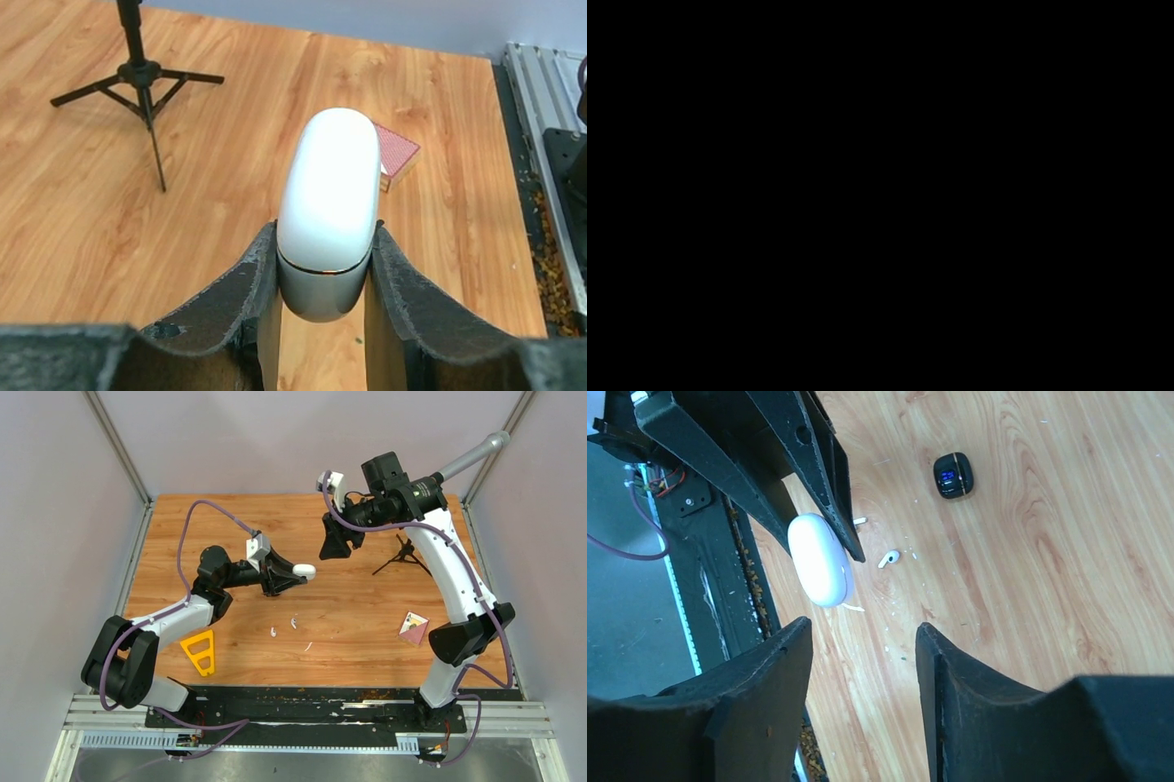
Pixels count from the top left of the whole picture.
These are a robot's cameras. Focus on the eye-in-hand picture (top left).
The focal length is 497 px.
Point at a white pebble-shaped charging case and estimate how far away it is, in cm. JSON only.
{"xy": [328, 183], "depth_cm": 11.2}
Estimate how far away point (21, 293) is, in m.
0.383
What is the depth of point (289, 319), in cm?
39.2
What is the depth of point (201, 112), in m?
0.560
